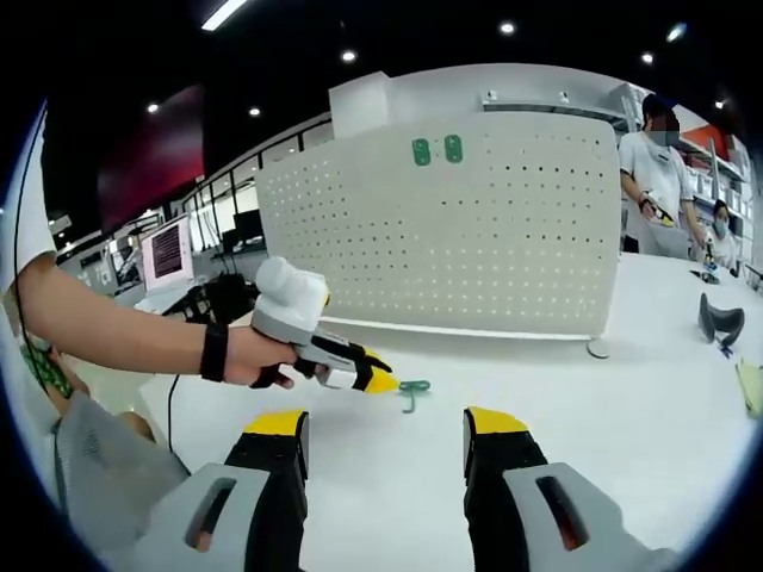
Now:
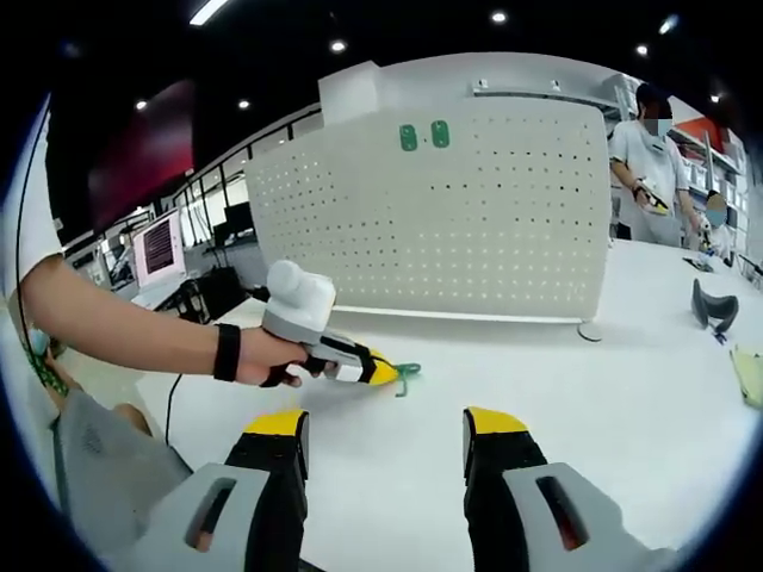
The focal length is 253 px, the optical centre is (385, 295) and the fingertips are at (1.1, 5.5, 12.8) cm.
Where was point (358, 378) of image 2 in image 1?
[352, 384]
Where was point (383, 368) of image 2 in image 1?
[380, 376]
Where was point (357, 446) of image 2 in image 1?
[360, 458]
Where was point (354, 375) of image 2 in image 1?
[348, 381]
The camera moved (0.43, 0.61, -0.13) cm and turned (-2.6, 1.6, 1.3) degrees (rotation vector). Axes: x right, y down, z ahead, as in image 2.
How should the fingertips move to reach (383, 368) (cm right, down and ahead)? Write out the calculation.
Match in image 1: (380, 376)
Lens distortion: small
Without the rotation = (380, 376) rotated by (2.6, -1.6, -1.3) degrees = (375, 364)
Disparity in x = 375 - 383 = -8 px, too small to triangulate
Depth by eye: about 30.0 cm
Right of the camera: about -0.2 cm
Down from the camera: about 9.0 cm
From the fingertips = (right, down, depth) - fingertips = (-0.2, 9.0, 30.0) - (1.1, 5.5, 12.8) = (-1.3, 3.5, 17.2) cm
Is that point where the fingertips would close? no
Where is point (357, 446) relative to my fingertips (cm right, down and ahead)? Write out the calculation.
Match in image 1: (360, 458)
Lens distortion: too large to triangulate
Depth by eye: about 23.7 cm
Right of the camera: about -3.1 cm
Down from the camera: about 16.4 cm
From the fingertips = (right, down, depth) - fingertips = (-3.1, 16.4, 23.7) - (1.1, 5.5, 12.8) = (-4.2, 10.9, 10.9) cm
Is that point where the fingertips would close? no
